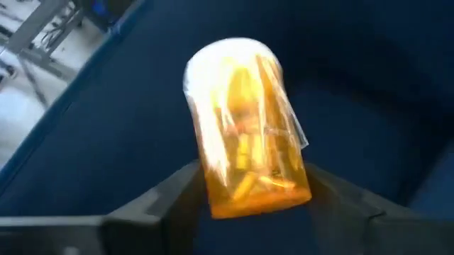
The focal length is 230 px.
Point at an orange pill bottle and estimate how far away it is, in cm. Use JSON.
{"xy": [245, 134], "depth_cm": 9.1}
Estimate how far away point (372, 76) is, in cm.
27.5
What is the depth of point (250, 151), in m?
0.089
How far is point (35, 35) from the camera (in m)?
1.912
